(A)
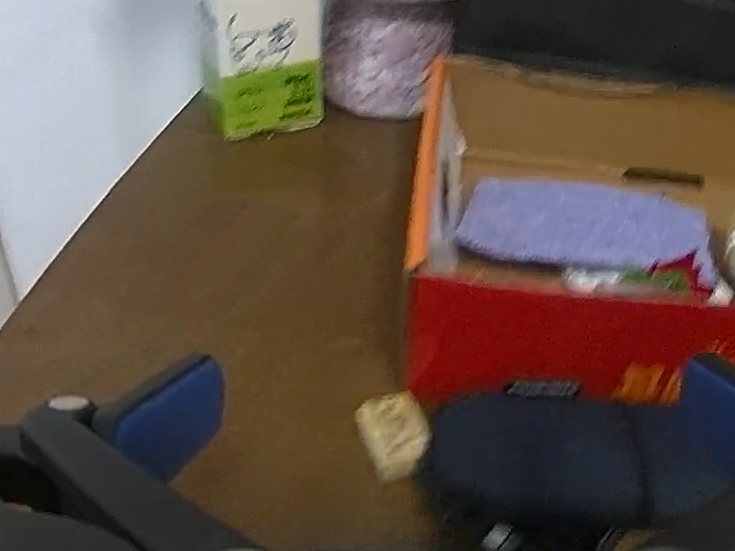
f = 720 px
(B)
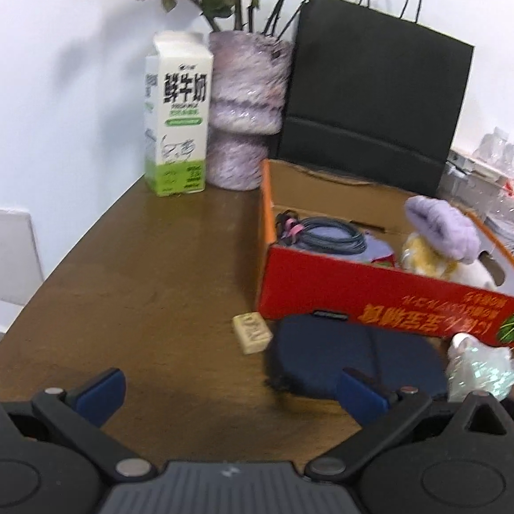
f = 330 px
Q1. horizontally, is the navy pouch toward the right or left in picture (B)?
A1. right

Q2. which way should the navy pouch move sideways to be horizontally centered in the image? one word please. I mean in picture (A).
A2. left

